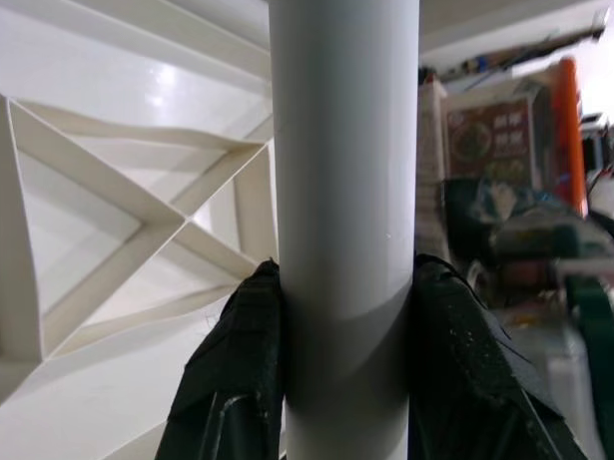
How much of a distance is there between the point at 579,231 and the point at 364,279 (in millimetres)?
971

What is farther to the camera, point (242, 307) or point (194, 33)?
point (194, 33)

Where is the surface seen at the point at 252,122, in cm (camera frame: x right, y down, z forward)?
(-4.3, -8.3, 31.4)

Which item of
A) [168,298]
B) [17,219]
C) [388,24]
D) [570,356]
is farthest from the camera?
[570,356]

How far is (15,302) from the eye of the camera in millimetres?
160

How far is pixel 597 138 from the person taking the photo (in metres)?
0.889

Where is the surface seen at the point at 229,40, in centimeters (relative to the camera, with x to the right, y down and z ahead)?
(-5.2, -12.7, 27.1)

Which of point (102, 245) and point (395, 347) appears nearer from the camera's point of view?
point (395, 347)

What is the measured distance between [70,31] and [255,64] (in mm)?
132

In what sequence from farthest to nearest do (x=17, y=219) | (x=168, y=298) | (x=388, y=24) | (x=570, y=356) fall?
(x=570, y=356), (x=168, y=298), (x=17, y=219), (x=388, y=24)

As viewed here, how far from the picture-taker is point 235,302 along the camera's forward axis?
0.257ft

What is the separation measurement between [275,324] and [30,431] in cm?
16.8

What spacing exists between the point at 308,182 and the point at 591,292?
0.741m

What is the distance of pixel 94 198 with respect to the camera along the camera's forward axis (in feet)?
0.655

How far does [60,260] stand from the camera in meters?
0.189

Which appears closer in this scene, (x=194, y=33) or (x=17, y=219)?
(x=17, y=219)

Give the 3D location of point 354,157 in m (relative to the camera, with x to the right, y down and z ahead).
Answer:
(0.008, -0.013, 0.070)

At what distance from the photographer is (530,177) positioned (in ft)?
2.897

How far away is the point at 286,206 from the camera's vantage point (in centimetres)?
7.7

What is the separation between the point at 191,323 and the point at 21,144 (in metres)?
0.135

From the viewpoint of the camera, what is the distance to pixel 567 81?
0.863 m

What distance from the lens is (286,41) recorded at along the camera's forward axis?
0.071 m

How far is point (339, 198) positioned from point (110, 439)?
0.203 meters
